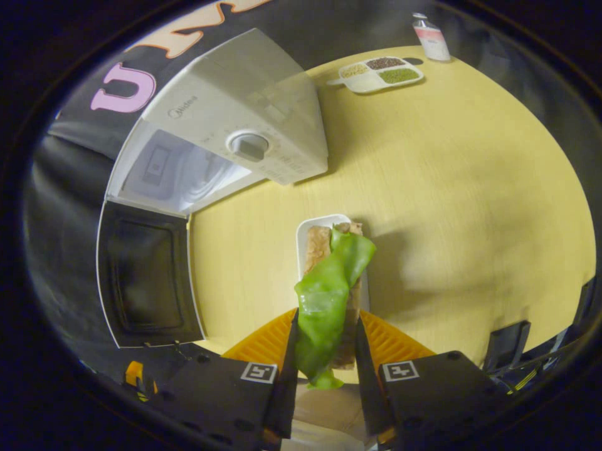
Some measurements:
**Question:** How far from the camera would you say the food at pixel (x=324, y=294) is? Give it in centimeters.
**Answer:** 10.4 cm

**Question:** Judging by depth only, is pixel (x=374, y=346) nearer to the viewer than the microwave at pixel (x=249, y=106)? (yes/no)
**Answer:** yes

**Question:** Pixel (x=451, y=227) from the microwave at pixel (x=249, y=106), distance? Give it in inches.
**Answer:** 10.3 in

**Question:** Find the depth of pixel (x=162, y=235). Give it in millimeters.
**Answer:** 402 mm

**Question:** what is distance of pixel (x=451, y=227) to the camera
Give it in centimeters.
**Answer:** 18.7 cm

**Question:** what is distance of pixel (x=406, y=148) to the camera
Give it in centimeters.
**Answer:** 23.4 cm

